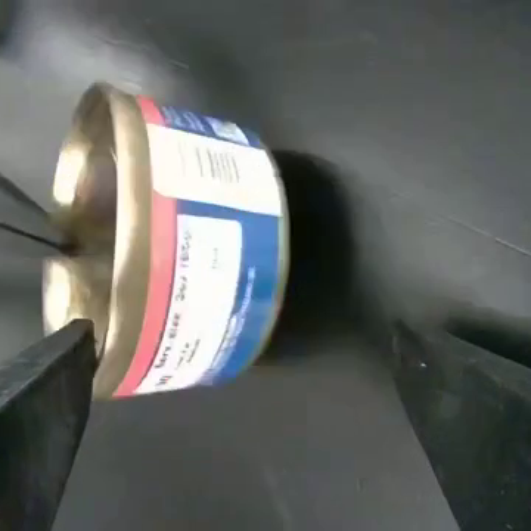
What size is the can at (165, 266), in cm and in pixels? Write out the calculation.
Real size ≈ 7.5 cm
Opposite edges: (153, 391), (182, 111)
Apparent size = √((182 - 153)² + (391 - 111)²) = 281 px
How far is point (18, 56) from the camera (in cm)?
28.5
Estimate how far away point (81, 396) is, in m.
0.094
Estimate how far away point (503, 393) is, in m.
0.072
